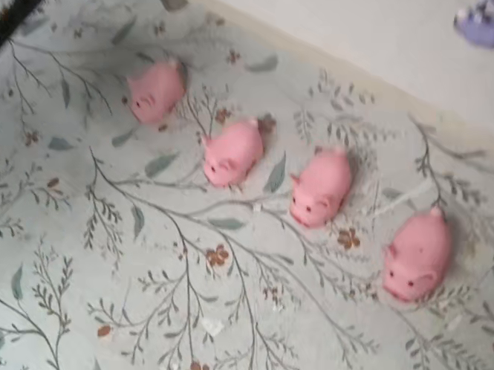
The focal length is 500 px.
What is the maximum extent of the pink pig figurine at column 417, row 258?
It's about 49 mm long.
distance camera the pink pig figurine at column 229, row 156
331 mm.
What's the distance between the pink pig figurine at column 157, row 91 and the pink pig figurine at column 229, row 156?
Straight line: 87 mm.
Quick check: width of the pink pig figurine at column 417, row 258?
I'd put it at 32 mm.
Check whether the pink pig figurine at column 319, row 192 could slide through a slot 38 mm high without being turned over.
Yes.
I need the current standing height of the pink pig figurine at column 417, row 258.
It's 26 mm tall.
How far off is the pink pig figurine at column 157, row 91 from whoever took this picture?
Looks like 373 mm.
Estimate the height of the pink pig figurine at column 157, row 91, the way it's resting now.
I'd say 25 mm.
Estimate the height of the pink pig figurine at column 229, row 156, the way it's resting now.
I'd say 26 mm.
